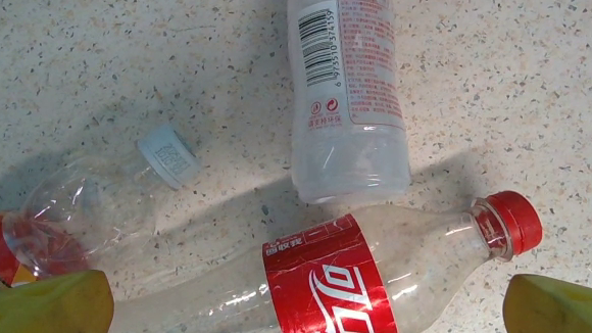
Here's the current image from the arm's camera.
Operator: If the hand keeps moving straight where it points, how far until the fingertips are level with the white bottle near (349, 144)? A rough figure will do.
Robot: Approx. 8 cm.
